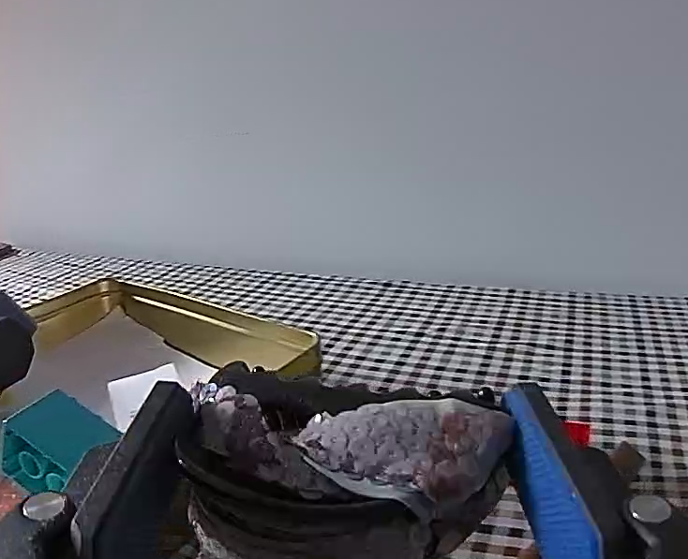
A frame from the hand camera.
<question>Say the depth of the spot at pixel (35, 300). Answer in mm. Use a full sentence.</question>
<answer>The spot at pixel (35, 300) lies at roughly 507mm from the camera.</answer>
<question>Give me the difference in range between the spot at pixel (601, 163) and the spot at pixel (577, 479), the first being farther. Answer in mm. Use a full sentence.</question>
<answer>The additional distance from the camera to the spot at pixel (601, 163), beyond the spot at pixel (577, 479), is 370mm.</answer>
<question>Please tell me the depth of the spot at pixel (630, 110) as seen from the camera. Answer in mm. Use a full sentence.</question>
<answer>The spot at pixel (630, 110) has a depth from the camera of 430mm.</answer>
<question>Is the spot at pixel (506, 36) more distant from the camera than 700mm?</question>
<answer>No</answer>
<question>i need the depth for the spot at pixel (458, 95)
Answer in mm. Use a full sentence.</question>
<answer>The distance between the lens and the spot at pixel (458, 95) is 475mm.</answer>
